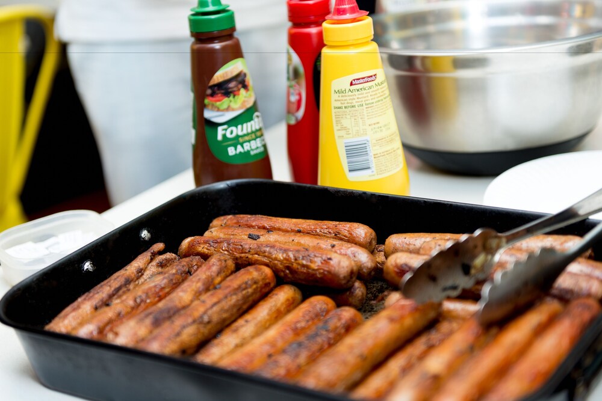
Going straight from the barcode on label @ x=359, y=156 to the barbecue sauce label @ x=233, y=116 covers 13.4 cm.
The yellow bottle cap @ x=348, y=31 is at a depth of 89.5 cm.
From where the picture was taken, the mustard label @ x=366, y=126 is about 91.3 cm away.
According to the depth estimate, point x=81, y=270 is 82.9 cm from the camera.
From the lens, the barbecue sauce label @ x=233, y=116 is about 96.9 cm away.
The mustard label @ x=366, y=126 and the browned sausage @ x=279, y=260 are 17.0 cm apart.
